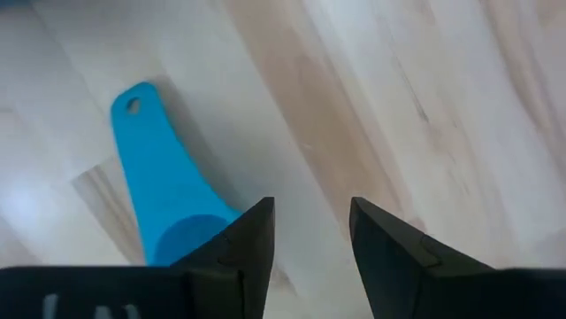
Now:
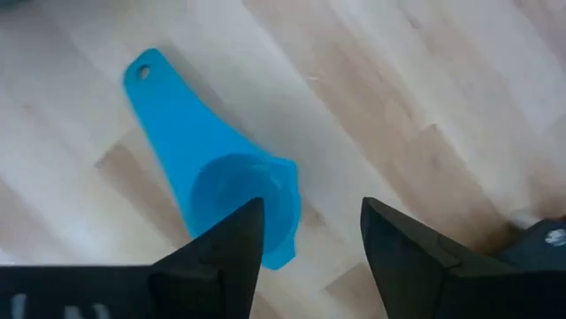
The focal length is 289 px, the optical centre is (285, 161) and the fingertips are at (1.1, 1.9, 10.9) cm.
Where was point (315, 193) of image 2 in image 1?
[286, 259]
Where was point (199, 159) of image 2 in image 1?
[172, 214]
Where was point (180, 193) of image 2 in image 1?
[148, 246]
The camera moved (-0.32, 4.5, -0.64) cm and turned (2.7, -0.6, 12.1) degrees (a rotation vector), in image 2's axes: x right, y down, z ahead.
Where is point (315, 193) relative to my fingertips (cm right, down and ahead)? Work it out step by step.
In image 1: (286, 259)
Lens distortion: small
Corrected for the turn = (286, 259) rotated by (-2.7, 0.6, -12.1) degrees = (311, 272)
Disparity in y = 272 - 193 = 79 px
Pixels from centre = 272 - 161 = 111 px
Depth = (focal length × move down - pixels from centre × move ahead) / disparity = (289 × 4.5 - 111 × (-0.64)) / 79 = (1300.5 - (-71.04)) / 79 = 1371.54 / 79 = 17.4 cm
Right of the camera = (x - centre x) × depth / focal length = (315 - 285) × 17.4 / 289 = 1.8 cm
Down from the camera = (y - centre y) × depth / focal length = (193 - 161) × 17.4 / 289 = 1.9 cm
From the fingertips = (right, down, depth) - fingertips = (1.8, 1.9, 17.4) - (1.1, 1.9, 10.9) = (0.7, 0.0, 6.5) cm
Between the fingers? no
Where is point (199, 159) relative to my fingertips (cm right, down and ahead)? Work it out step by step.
In image 1: (172, 214)
Lens distortion: small
Corrected for the turn = (172, 214) rotated by (-2.7, 0.6, -12.1) degrees = (189, 250)
Disparity in y = 250 - 159 = 91 px
Pixels from centre = 250 - 161 = 89 px
Depth = (focal length × move down - pixels from centre × move ahead) / disparity = (289 × 4.5 - 89 × (-0.64)) / 91 = (1300.5 - (-56.96)) / 91 = 1357.46 / 91 = 14.9 cm
Right of the camera = (x - centre x) × depth / focal length = (199 - 285) × 14.9 / 289 = -4.4 cm
Down from the camera = (y - centre y) × depth / focal length = (159 - 161) × 14.9 / 289 = -0.1 cm
From the fingertips = (right, down, depth) - fingertips = (-4.4, -0.1, 14.9) - (1.1, 1.9, 10.9) = (-5.5, -2.0, 4.0) cm
Between the fingers? no
